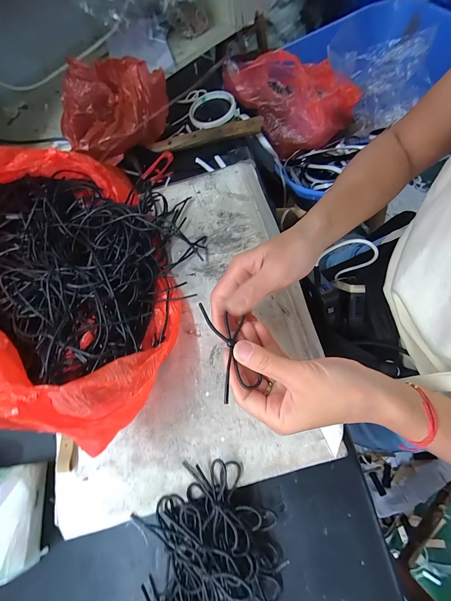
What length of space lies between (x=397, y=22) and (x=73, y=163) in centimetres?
91.4

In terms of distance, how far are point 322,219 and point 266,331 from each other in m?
0.121

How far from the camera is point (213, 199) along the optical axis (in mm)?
382

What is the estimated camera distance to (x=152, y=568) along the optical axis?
0.260 metres

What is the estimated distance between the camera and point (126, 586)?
0.258 metres

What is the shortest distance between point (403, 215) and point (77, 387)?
486mm

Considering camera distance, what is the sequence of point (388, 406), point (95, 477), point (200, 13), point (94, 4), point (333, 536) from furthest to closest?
point (200, 13)
point (94, 4)
point (95, 477)
point (333, 536)
point (388, 406)

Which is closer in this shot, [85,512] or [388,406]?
[388,406]

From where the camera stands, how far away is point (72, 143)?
18.46 inches

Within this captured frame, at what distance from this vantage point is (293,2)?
5.455 feet

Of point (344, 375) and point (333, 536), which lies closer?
point (344, 375)

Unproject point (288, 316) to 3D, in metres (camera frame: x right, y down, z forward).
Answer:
(0.073, 0.019, 0.304)

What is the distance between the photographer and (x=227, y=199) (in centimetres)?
37.8

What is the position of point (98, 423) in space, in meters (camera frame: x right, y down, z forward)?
(-0.106, 0.103, 0.219)

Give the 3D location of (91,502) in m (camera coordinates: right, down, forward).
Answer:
(-0.134, 0.202, 0.262)

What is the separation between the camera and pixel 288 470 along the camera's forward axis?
24.8cm

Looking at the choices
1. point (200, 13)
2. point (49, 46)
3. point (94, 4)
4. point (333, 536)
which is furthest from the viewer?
point (49, 46)

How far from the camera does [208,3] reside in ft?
1.690

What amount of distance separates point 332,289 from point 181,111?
444 mm

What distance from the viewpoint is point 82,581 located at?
0.870 feet

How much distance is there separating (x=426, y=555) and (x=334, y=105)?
4.019 ft

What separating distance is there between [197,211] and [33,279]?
8.99 inches
